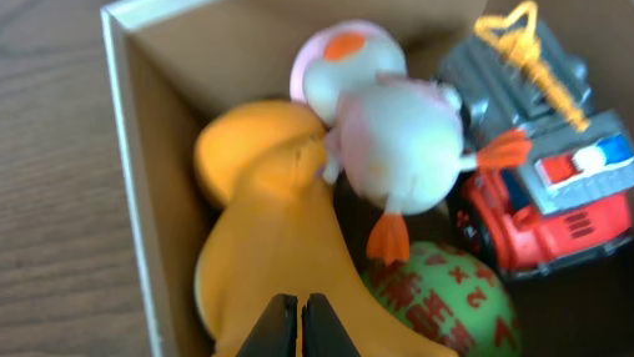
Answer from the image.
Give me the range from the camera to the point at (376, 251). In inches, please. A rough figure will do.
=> 6 in.
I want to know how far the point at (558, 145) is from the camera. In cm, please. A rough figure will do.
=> 15 cm.
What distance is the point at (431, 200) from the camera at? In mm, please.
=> 160 mm.
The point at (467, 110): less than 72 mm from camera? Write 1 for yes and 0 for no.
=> 0
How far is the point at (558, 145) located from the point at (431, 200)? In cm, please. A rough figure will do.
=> 5 cm.
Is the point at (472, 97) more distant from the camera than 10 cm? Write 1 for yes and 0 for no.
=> 1
